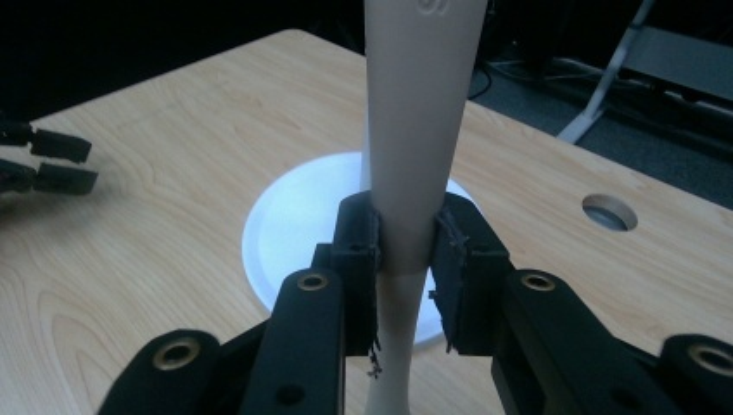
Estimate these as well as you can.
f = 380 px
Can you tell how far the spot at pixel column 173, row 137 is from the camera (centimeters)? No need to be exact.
42 cm
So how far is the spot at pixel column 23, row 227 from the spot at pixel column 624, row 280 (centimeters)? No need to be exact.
51 cm
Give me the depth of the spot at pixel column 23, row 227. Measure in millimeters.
325 mm
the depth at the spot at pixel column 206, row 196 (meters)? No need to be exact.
0.36 m
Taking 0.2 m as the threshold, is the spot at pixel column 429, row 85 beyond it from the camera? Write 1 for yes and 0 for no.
0
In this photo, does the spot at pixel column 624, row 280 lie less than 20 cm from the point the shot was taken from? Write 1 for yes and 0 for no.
0
